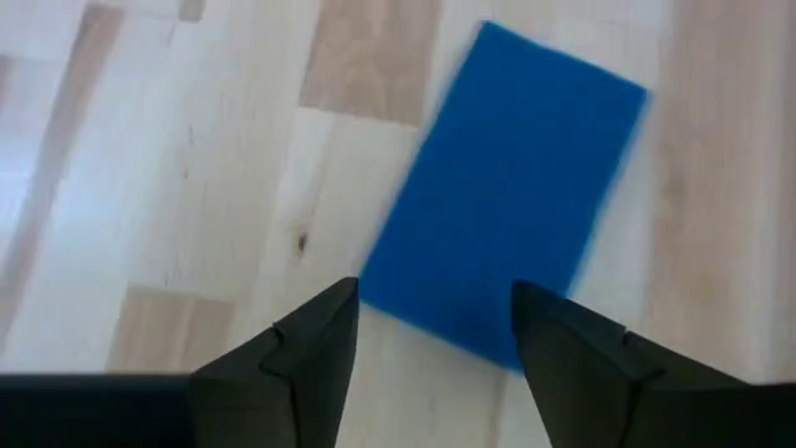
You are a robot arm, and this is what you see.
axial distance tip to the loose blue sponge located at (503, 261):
0.022 meters.
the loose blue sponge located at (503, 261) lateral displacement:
0.024 meters right.
